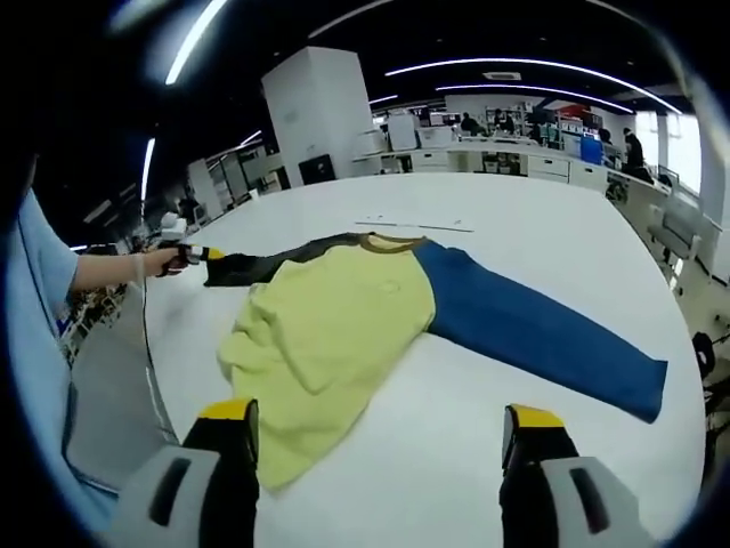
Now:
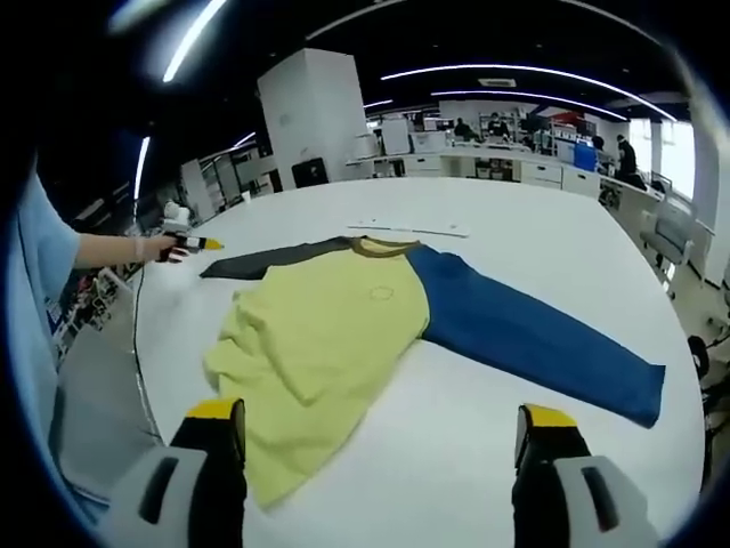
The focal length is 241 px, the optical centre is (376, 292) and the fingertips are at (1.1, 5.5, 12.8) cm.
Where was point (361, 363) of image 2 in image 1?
[367, 355]
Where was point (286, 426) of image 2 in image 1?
[295, 414]
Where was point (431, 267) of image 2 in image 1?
[437, 262]
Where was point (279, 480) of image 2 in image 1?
[287, 465]
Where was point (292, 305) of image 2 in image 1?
[303, 299]
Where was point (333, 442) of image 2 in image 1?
[339, 429]
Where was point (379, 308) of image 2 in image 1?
[386, 302]
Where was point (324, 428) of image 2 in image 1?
[330, 416]
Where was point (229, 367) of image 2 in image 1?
[242, 358]
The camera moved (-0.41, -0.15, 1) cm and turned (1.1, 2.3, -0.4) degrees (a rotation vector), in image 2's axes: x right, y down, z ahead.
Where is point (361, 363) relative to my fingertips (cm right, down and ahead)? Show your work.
In image 1: (367, 355)
Lens distortion: small
Corrected for the turn = (367, 355) rotated by (-1.1, -2.3, 0.4) degrees = (357, 360)
Disparity in x = 357 - 361 = -4 px, too small to triangulate
Estimated depth ~ 22.5 cm
Right of the camera ~ -1.5 cm
Down from the camera ~ 6.9 cm
From the fingertips = (right, down, depth) - fingertips = (-1.5, 6.9, 22.5) - (1.1, 5.5, 12.8) = (-2.6, 1.4, 9.7) cm
Between the fingers? no
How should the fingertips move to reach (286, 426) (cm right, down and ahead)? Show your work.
In image 1: (295, 414)
Lens distortion: too large to triangulate
Estimated depth ~ 18.0 cm
Right of the camera ~ -8.0 cm
Down from the camera ~ 12.0 cm
From the fingertips = (right, down, depth) - fingertips = (-8.0, 12.0, 18.0) - (1.1, 5.5, 12.8) = (-9.1, 6.5, 5.2) cm
Between the fingers? no
